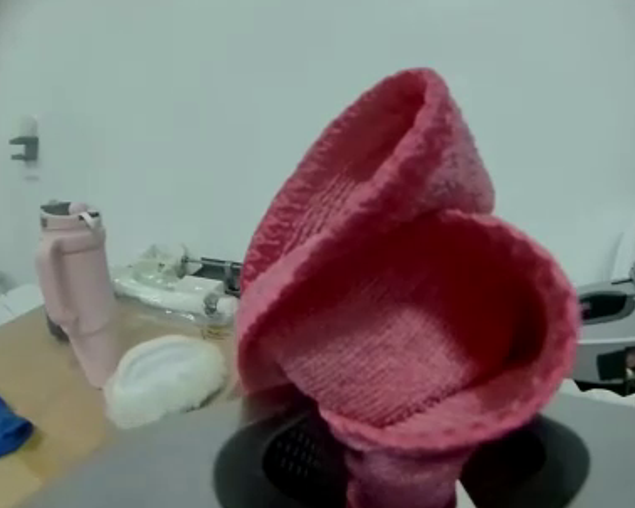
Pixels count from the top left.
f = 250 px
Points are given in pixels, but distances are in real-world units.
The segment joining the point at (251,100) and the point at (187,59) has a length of 0.30 meters.
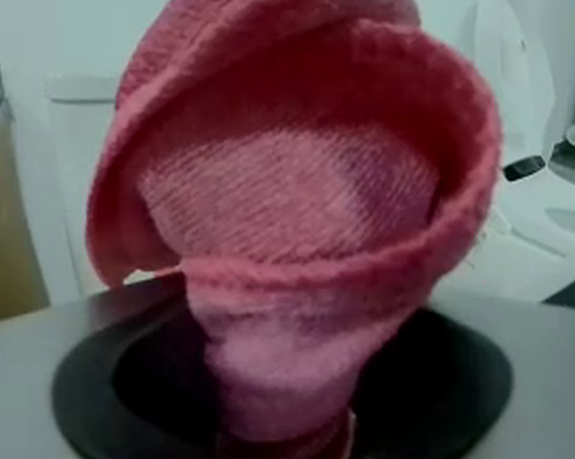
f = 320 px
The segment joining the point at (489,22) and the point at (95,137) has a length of 0.91 meters.
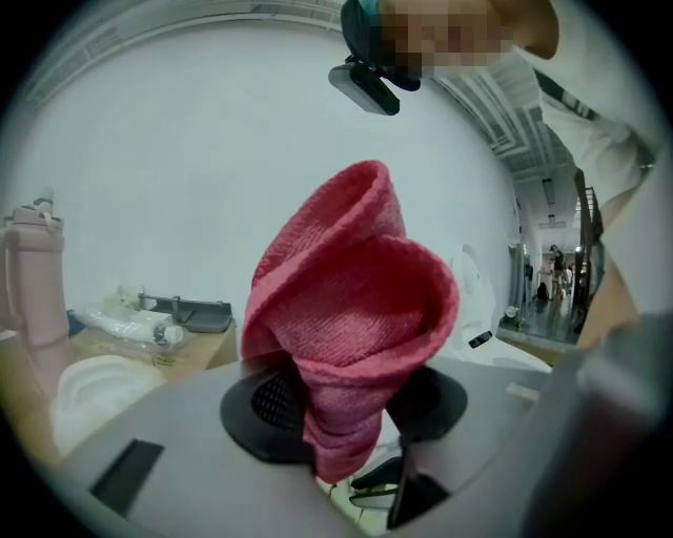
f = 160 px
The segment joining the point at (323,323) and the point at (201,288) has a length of 0.59 meters.
